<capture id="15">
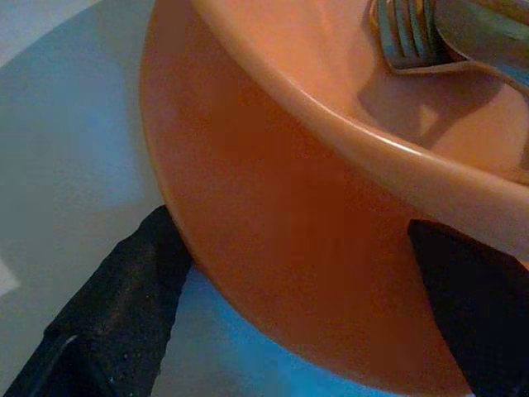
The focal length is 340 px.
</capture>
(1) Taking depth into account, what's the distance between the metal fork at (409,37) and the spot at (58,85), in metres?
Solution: Approx. 0.130 m
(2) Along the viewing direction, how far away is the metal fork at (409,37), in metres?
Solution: Approx. 0.117 m
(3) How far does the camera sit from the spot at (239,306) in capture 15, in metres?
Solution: Approx. 0.080 m
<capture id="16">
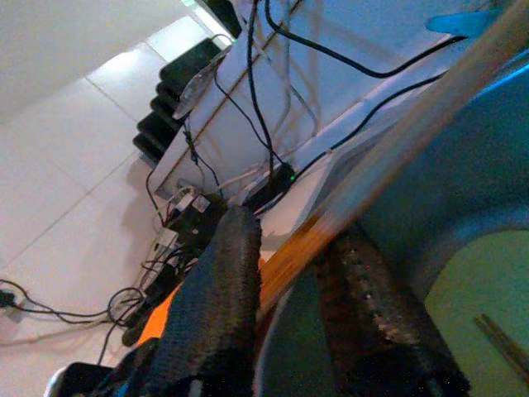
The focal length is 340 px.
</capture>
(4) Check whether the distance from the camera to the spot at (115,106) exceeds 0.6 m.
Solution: Yes
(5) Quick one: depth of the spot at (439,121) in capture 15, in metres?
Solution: Approx. 0.119 m
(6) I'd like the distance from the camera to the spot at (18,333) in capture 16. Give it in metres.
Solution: Approx. 0.717 m
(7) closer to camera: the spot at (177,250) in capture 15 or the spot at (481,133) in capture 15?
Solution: The spot at (177,250) in capture 15
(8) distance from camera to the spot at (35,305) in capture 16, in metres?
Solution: Approx. 0.748 m
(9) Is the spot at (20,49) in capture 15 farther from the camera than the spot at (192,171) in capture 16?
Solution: No
